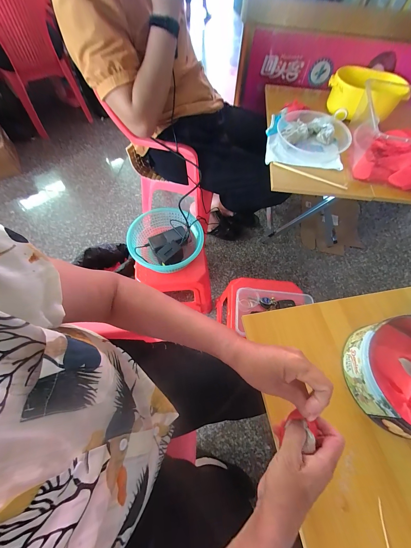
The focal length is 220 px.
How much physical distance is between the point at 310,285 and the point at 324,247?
0.844ft

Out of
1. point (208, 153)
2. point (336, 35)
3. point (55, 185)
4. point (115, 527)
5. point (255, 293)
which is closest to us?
point (115, 527)

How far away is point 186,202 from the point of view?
1222 millimetres

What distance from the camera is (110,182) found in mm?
1388

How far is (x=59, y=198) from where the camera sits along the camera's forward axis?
1.335 meters

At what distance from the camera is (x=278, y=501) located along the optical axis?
0.229 m

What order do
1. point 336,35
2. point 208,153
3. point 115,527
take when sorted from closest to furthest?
point 115,527, point 208,153, point 336,35

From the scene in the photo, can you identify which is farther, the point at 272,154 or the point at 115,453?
the point at 272,154

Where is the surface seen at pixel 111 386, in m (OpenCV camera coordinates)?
(-0.117, 0.140, 0.274)

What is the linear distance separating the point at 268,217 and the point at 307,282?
43.5cm

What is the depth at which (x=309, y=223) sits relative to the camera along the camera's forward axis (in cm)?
126.7

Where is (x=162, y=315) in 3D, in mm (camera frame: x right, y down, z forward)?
(-61, 59, 313)

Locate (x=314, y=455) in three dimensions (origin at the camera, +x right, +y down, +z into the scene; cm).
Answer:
(12.9, 21.4, 26.1)

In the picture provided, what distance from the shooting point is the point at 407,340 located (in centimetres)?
42.5

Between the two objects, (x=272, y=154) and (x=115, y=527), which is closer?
(x=115, y=527)

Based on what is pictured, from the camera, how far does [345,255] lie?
1167 mm

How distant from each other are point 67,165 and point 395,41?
1868 mm

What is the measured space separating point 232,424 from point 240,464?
0.368 ft

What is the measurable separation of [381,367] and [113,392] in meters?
0.438

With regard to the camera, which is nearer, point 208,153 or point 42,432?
point 42,432

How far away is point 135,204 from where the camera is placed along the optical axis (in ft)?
4.212

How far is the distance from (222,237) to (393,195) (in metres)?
0.706

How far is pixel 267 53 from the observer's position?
0.901 meters
